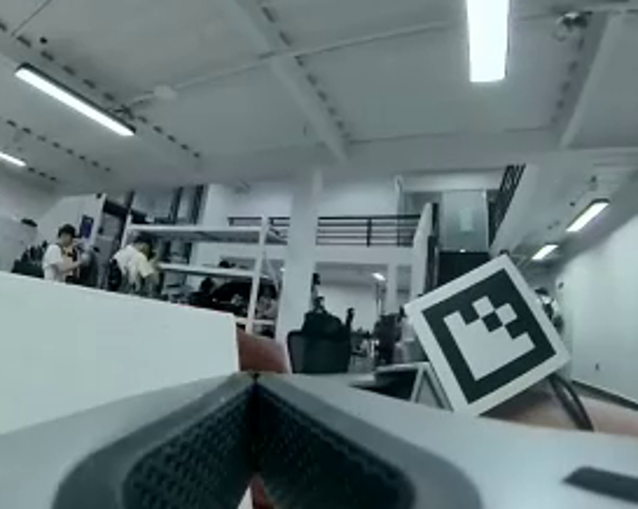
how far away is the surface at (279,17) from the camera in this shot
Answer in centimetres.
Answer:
194.8 centimetres.
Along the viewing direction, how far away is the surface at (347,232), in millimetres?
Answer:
5478 millimetres.
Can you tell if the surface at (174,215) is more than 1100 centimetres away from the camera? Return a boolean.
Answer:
False
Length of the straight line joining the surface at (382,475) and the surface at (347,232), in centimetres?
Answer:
542.5 centimetres.
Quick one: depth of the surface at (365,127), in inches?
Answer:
128.6 inches.
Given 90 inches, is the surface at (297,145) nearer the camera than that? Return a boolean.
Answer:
False
